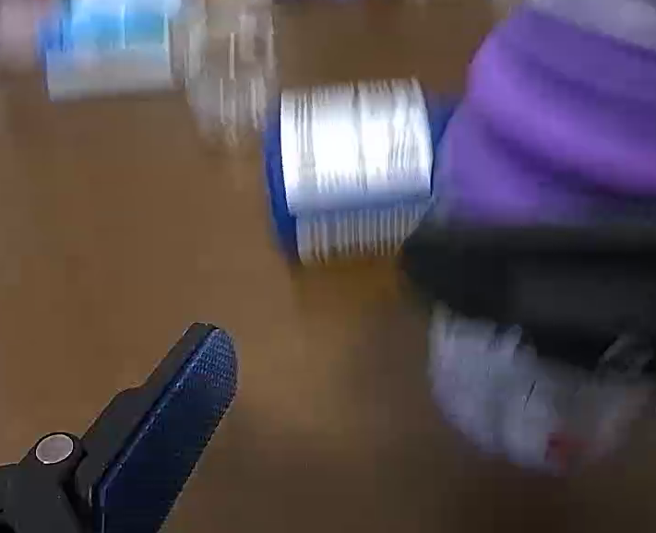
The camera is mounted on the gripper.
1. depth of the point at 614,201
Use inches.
Around 2.6 inches.
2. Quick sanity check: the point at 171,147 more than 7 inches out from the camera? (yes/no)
yes
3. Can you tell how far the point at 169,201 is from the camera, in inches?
Looks like 12.7 inches.
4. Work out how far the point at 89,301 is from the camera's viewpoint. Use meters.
The camera is 0.269 meters from the point at 89,301.
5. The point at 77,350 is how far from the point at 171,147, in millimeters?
Around 169 millimeters, point to point.
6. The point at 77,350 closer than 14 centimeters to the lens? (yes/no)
no
